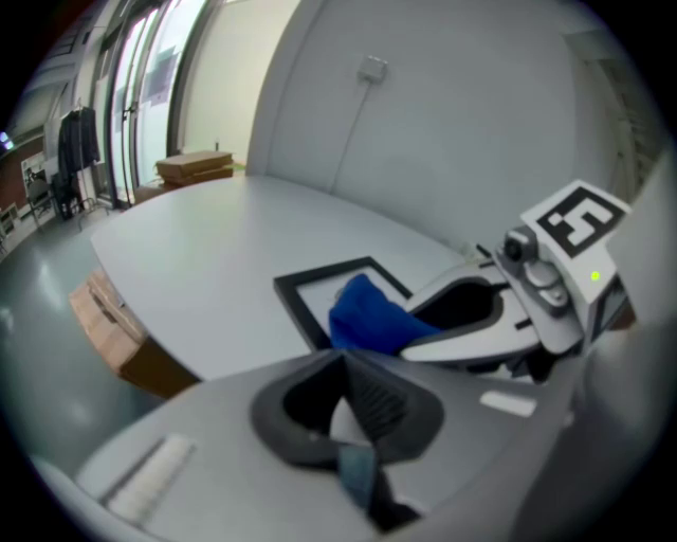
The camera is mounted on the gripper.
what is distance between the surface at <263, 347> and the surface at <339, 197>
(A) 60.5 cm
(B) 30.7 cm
(A) 60.5 cm

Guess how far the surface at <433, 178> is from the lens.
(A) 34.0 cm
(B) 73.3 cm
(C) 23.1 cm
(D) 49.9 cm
(D) 49.9 cm

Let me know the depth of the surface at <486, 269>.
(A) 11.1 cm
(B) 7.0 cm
(A) 11.1 cm

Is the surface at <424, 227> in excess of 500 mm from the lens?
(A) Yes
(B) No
(A) Yes

